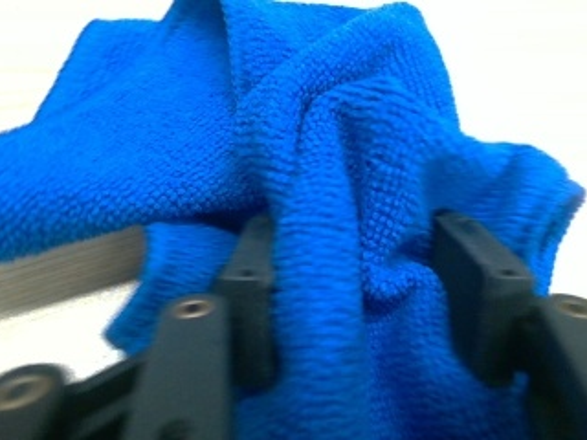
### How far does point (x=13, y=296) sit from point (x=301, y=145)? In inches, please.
3

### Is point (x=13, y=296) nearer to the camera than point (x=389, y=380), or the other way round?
point (x=389, y=380)

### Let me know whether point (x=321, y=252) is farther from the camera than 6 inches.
No.

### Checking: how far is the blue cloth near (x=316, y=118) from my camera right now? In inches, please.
4

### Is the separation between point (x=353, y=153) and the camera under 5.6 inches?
Yes.

